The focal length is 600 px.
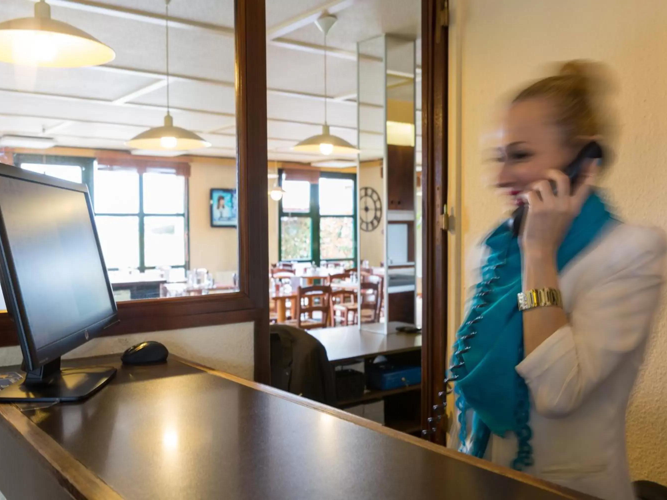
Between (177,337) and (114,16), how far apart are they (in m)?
1.27

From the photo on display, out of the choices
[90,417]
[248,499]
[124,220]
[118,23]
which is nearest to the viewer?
[248,499]

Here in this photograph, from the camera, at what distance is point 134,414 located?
1.08m

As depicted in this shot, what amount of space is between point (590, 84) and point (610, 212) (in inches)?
9.2

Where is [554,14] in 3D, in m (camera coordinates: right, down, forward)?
(0.78, -0.84, 2.15)

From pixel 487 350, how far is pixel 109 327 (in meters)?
1.00

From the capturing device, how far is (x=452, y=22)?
2.51 meters

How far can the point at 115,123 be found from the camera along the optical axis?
5110 mm

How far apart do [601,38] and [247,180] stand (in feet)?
4.09

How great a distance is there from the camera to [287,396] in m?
1.20

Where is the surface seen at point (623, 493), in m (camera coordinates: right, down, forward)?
(0.51, 0.43, 1.07)

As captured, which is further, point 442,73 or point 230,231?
point 442,73

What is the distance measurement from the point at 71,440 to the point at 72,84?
2.94 m

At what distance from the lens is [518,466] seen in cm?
111

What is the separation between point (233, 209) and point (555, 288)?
1147mm

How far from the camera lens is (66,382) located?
1.25m

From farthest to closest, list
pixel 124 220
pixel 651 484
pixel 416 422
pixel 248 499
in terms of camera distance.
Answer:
pixel 416 422 > pixel 124 220 > pixel 651 484 > pixel 248 499

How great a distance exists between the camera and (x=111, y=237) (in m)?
1.83

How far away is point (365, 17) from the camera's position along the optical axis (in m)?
3.73

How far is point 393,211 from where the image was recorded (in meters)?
4.14

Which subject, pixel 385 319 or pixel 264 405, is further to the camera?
pixel 385 319

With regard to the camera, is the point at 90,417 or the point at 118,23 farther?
the point at 118,23

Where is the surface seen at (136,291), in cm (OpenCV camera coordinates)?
(-57, 12, 173)
